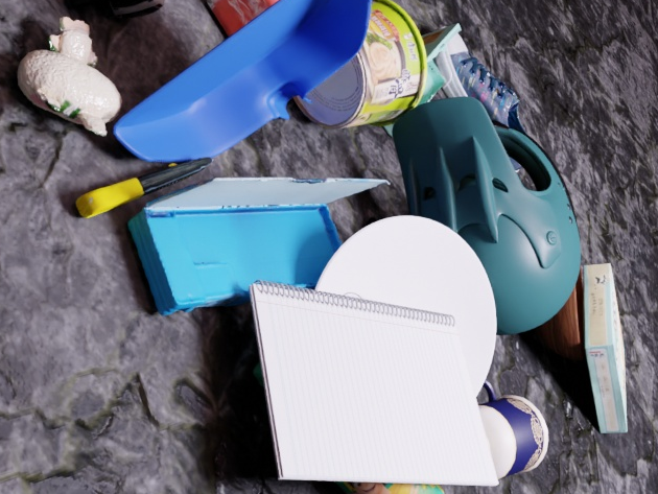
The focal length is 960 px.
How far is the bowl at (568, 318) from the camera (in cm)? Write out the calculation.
Opposite edges: (578, 274), (581, 360)
Real span: about 11.3 cm
Apparent span = sqrt((581 - 578)^2 + (360 - 274)^2) = 86 px
Depth = focal length * real span / apparent span = 960 * 11.3 / 86 = 126.1 cm
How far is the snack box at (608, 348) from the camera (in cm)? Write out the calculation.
Opposite edges: (592, 264), (617, 433)
Real span: about 23.1 cm
Apparent span = sqrt((617 - 592)^2 + (433 - 264)^2) = 171 px
Depth = focal length * real span / apparent span = 960 * 23.1 / 171 = 129.7 cm
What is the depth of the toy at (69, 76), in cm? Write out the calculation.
Opposite edges: (24, 56), (106, 134)
Real span: about 9.3 cm
Apparent span = sqrt((106 - 24)^2 + (134 - 56)^2) = 113 px
Depth = focal length * real span / apparent span = 960 * 9.3 / 113 = 79.0 cm
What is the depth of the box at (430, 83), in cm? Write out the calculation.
Opposite edges: (440, 30), (390, 135)
Real span: about 15.0 cm
Apparent span = sqrt((440 - 390)^2 + (135 - 30)^2) = 116 px
Depth = focal length * real span / apparent span = 960 * 15.0 / 116 = 124.1 cm
